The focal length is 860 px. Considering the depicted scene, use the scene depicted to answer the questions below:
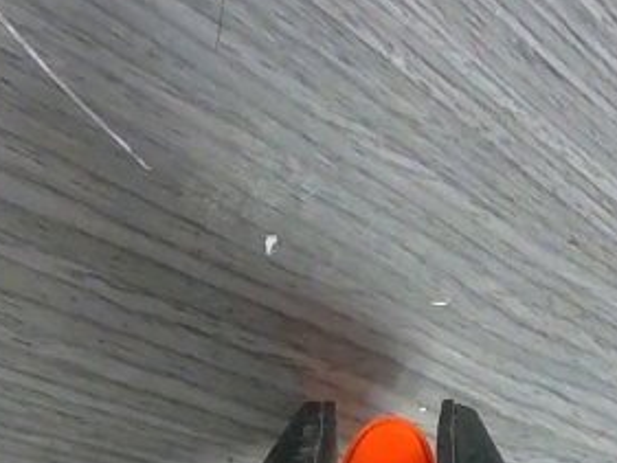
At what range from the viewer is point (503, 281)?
0.160 m

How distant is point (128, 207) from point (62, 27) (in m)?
0.025

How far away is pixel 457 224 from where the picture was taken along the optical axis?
15.1 centimetres

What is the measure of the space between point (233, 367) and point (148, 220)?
2.9cm

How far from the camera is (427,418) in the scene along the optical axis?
16.3 cm

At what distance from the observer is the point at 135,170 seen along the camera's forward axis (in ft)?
0.404

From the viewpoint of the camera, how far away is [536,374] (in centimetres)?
17.3

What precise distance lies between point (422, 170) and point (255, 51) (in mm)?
36

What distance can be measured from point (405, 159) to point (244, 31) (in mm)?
34

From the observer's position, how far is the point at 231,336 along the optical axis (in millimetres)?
138

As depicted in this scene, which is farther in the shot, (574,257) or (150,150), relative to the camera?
(574,257)

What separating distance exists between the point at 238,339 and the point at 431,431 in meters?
0.048

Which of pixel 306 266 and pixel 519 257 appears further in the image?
pixel 519 257

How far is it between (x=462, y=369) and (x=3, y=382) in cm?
8.2

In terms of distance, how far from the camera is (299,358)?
0.145 meters

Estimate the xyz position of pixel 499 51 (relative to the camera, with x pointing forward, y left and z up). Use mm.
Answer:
(144, -32, 30)

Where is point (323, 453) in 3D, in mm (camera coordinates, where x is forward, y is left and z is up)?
(115, -2, -30)

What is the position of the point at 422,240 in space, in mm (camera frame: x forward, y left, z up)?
(149, -20, -2)

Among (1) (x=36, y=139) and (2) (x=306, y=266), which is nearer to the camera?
(1) (x=36, y=139)

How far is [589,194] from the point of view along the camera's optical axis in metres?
0.163

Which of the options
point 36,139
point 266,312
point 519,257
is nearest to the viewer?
point 36,139

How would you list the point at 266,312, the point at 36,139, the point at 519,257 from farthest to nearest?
the point at 519,257 → the point at 266,312 → the point at 36,139

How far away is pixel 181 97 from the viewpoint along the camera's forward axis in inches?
4.85
